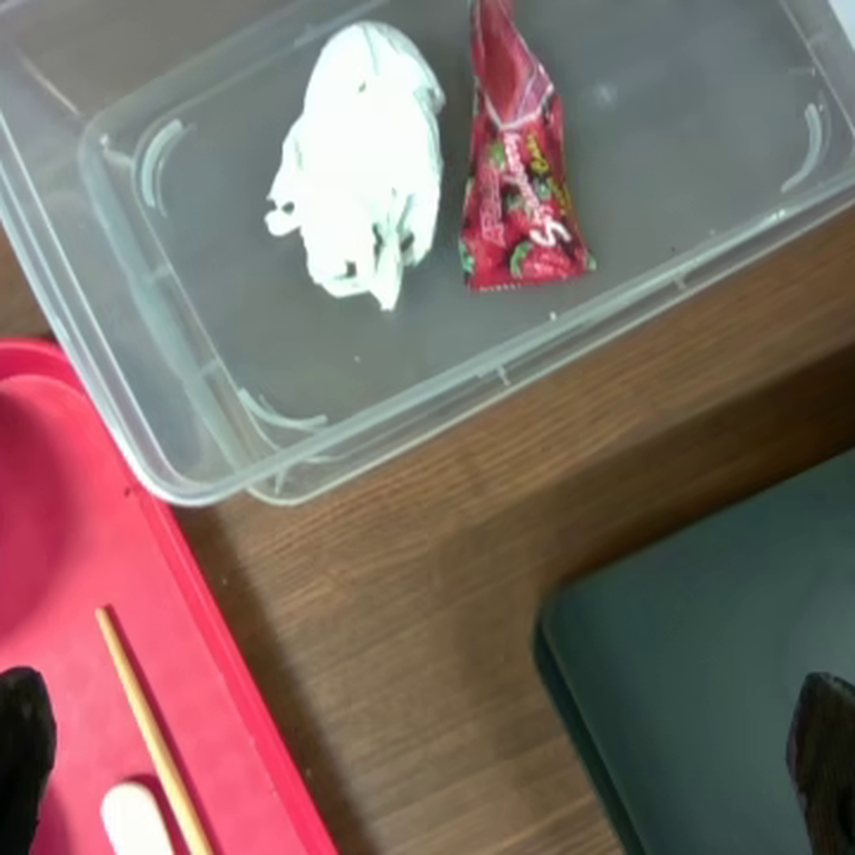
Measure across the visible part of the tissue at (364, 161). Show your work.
True size ≈ 6.4 cm
Endpoints: (287, 138), (441, 185)
Size in the image = √((441 - 287)² + (185 - 138)²) = 161 px
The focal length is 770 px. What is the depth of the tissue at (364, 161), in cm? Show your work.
Distance from the camera = focal length · true size / size in the image = 770 · 6.4 / 161 = 30.6 cm
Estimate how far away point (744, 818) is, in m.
0.313
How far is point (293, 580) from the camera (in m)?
0.323
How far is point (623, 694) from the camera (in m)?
0.316
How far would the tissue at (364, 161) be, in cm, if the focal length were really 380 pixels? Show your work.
Distance from the camera = focal length · true size / size in the image = 380 · 6.4 / 161 = 15.1 cm
